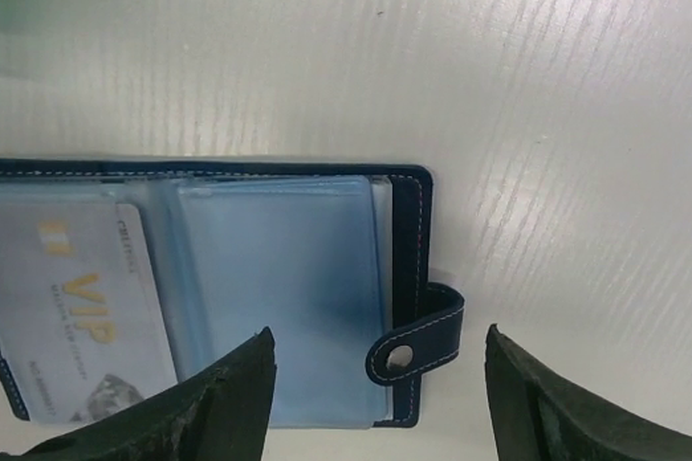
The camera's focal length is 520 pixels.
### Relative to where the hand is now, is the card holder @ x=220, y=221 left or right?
Left

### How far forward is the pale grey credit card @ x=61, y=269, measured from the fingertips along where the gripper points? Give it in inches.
1.1 inches

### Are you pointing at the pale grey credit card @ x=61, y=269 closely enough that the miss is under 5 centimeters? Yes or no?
No

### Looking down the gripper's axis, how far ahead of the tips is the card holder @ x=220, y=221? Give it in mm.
36 millimeters

